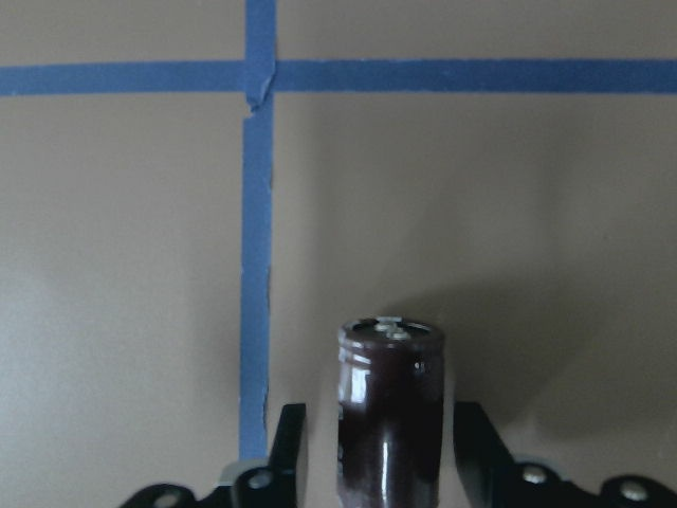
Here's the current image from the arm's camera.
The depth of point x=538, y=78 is 0.143 m.
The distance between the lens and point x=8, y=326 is 0.174 m.
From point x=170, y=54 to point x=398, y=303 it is 0.108 m.
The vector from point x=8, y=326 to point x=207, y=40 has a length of 0.122 m.
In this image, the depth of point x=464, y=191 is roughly 0.149 m.
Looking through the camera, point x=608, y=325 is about 0.147 m away.
